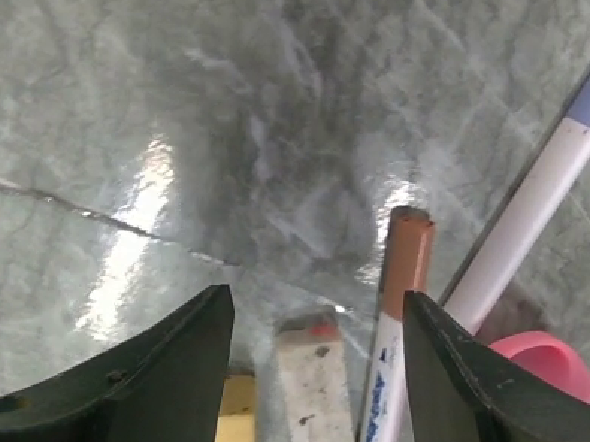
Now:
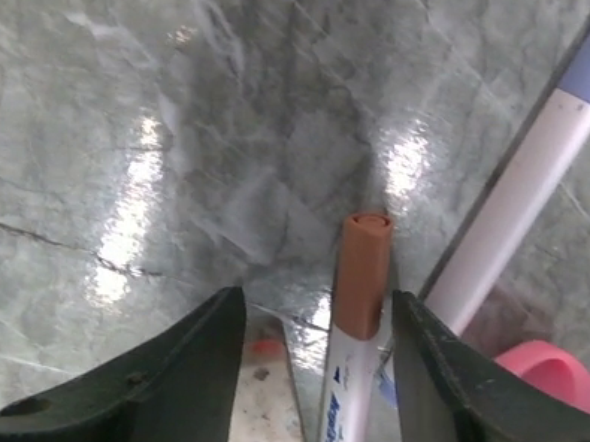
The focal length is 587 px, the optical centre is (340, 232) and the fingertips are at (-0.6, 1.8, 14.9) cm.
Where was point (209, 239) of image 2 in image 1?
[282, 236]
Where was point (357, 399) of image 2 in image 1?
[400, 377]
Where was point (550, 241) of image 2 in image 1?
[562, 245]
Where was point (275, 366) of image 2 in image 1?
[334, 345]
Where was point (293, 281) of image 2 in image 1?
[349, 273]
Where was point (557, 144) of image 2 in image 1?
[566, 161]
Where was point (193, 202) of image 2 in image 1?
[271, 204]
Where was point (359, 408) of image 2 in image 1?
[401, 385]
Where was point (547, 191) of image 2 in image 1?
[556, 201]
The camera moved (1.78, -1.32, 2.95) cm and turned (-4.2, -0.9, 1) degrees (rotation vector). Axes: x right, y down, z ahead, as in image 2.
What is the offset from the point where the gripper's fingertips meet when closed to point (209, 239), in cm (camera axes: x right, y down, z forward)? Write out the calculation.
In image 1: (282, 236)
Lens distortion: small
Without the rotation = (282, 236) rotated by (4.2, 0.9, -1) degrees = (291, 194)
Parallax in x = 291 − 209 = 82 px
Pixels from centre = 291 − 340 = -49 px
Depth = (focal length × move right − pixels from centre × move ahead) ÷ parallax = (587 × 1.78 − (-49) × 2.95) ÷ 82 = (1044.86 − (-144.55)) ÷ 82 = 1189.41 ÷ 82 = 14.5 cm
Right of the camera = (x − centre x) × depth ÷ focal length = (209 − 340) × 14.5 ÷ 587 = -3.2 cm
Down from the camera = (y − centre y) × depth ÷ focal length = (239 − 232) × 14.5 ÷ 587 = 0.2 cm
Offset = (right, down, depth) − fingertips = (-3.2, 0.2, 14.5) − (-0.6, 1.8, 14.9) = (-2.6, -1.6, -0.4) cm
Would the fingertips close on that exact spot? maybe
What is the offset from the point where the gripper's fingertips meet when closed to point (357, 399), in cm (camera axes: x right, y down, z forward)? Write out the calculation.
In image 1: (400, 377)
Lens distortion: small
Without the rotation = (400, 377) rotated by (4.2, 0.9, -1) degrees = (410, 331)
Parallax in y = 331 − 399 = -68 px
Pixels from centre = 331 − 232 = 99 px
Depth = (focal length × move down − pixels from centre × move ahead) ÷ parallax = (587 × (-1.32) − 99 × 2.95) ÷ (-68) = (-774.84 − 292.05) ÷ (-68) = -1066.89 ÷ (-68) = 15.7 cm
Right of the camera = (x − centre x) × depth ÷ focal length = (357 − 340) × 15.7 ÷ 587 = 0.5 cm
Down from the camera = (y − centre y) × depth ÷ focal length = (399 − 232) × 15.7 ÷ 587 = 4.5 cm
Offset = (right, down, depth) − fingertips = (0.5, 4.5, 15.7) − (-0.6, 1.8, 14.9) = (1.1, 2.7, 0.8) cm
Would the fingertips close on that exact spot? no
